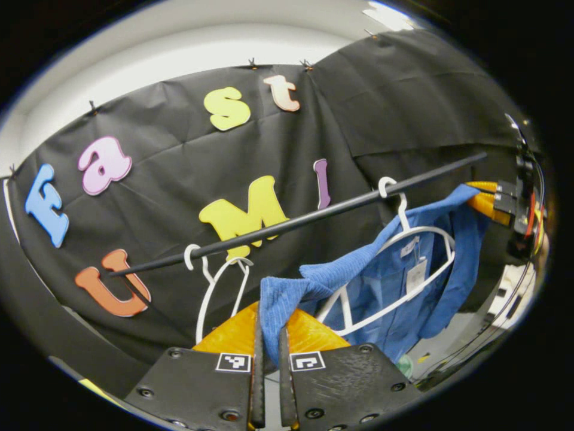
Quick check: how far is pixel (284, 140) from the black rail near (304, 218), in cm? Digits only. 62.7
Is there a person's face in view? No, there isn't one.
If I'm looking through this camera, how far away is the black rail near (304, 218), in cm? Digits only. 26.1
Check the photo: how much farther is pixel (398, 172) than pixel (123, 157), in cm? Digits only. 36.5
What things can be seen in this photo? There are colourful letters on a dark cloth backdrop, a black rod, white hangers, a blue garment and the gripper's black and orange jaws.
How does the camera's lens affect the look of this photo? It gives a curved, fisheye-style view with dark corners around the scene.
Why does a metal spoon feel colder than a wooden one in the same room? Metal conducts heat away from your hand faster than wood does.
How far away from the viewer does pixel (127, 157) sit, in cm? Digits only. 45.6
